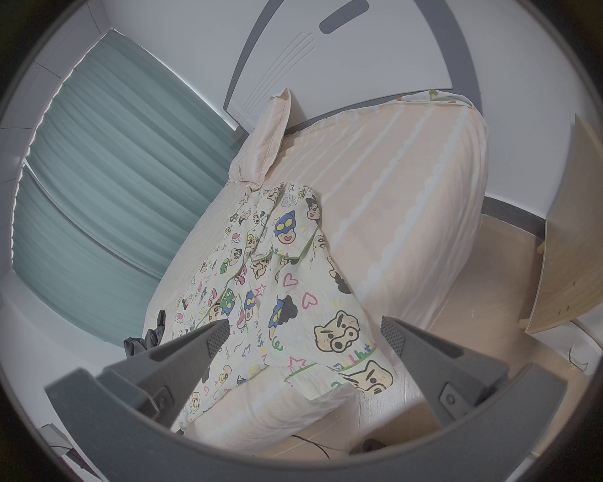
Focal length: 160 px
Need depth of the surface at 276,178 from the camera.
Answer: about 527 mm
At what distance from the camera does the surface at 429,269 appear?
Answer: about 173 mm
Tell me the distance from the viewpoint to the surface at 289,291.
Answer: about 211 mm
Which lies at the greater depth: the surface at 325,238 or the surface at 401,236?
Answer: the surface at 325,238
For this image, is the surface at 330,342 less than 100 mm away from the camera? True or false?
Answer: false
